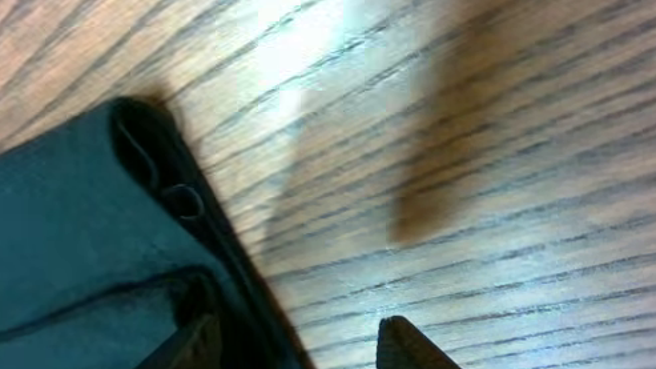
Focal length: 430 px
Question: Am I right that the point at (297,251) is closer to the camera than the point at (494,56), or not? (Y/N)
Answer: N

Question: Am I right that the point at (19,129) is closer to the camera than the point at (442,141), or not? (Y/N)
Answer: N

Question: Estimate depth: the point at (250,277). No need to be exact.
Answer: 0.12 m

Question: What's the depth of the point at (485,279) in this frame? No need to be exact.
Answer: 0.11 m

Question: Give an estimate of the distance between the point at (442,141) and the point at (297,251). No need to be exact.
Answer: 0.05 m

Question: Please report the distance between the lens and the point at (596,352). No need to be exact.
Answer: 0.11 m

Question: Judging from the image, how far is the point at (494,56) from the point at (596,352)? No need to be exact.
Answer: 0.08 m

